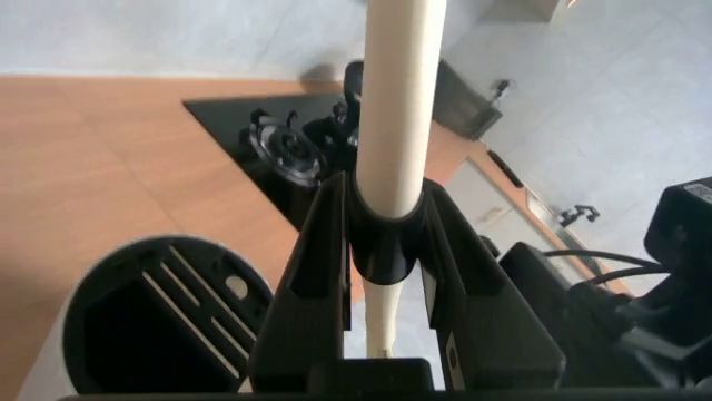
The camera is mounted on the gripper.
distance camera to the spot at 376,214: 10 cm
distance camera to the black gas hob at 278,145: 70 cm
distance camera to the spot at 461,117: 154 cm
